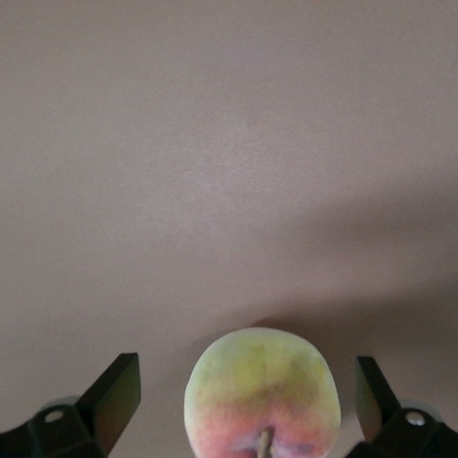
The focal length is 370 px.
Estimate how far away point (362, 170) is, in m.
0.22
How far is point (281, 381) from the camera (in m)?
0.18
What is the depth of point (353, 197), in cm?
22.2
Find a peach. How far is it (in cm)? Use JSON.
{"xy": [262, 395], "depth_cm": 17.6}
